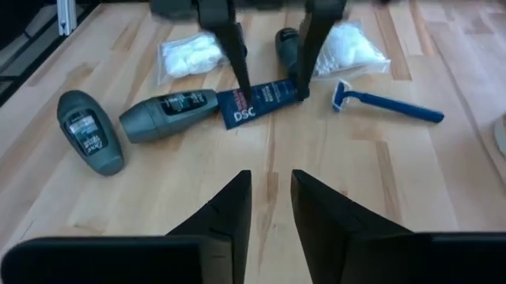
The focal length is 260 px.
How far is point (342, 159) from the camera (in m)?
0.259
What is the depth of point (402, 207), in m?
0.226
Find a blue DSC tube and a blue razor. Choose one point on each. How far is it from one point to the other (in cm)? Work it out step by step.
Blue DSC tube: at (257, 101), depth ≈ 29.2 cm
Blue razor: at (387, 104), depth ≈ 28.1 cm
Gap in the image plane ≈ 14.3 cm
Depth gap = 29.2 - 28.1 = 1.1 cm
Distance = √(gap in the image plane² + depth gap²) = √(14.3² + 1.1²) = 14.3 cm
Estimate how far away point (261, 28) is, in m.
0.409
